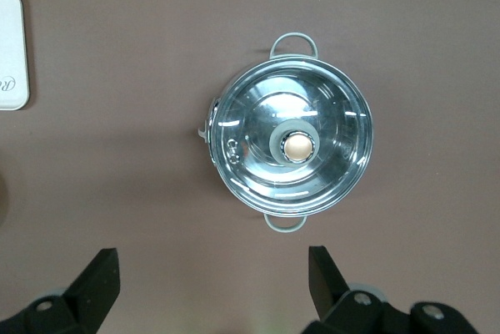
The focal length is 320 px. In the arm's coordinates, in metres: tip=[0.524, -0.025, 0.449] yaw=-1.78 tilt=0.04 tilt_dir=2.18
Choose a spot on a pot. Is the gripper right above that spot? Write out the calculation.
Pot: pixel (292, 146)
Spot straight below the gripper: (232, 137)
Offset right in the picture ≈ 0.086 m
Offset up in the picture ≈ 0.001 m
Picture right, in the arm's axes = (cos(yaw), sin(yaw)) = (cos(-1.78), sin(-1.78)) = (-0.208, -0.978)
Picture up, in the arm's axes = (-sin(yaw), cos(yaw)) = (0.978, -0.208)
Move = offset right × picture right + offset up × picture up = 0.086 × (-0.208, -0.978) + 0.001 × (0.978, -0.208) = (-0.017, -0.084) m
Goal = tip + move = (0.524, -0.025) + (-0.017, -0.084) = (0.507, -0.109) m
Length of the move = √((-0.017)² + (-0.084)²) = 0.086 m
Lined up (within 0.02 m)? 0.086 ≥ 0.02, so no
